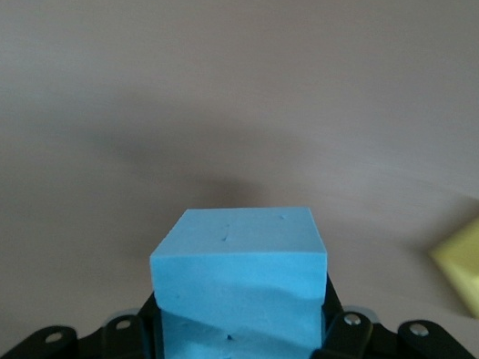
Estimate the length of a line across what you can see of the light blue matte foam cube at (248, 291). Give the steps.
Physical span ≈ 5.8 cm
Opposite edges: (155, 291), (324, 291)
Span in pixels = 324 − 155 = 169 px
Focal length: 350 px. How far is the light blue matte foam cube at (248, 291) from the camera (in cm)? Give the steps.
Distance = focal length × physical span ÷ span in pixels = 350 × 5.8 ÷ 169 = 12.0 cm
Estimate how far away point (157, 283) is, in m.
0.120
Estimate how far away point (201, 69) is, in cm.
25.7
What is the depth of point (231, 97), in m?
0.256
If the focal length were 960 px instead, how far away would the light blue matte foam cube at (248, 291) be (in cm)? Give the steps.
Distance = focal length × physical span ÷ span in pixels = 960 × 5.8 ÷ 169 = 32.9 cm
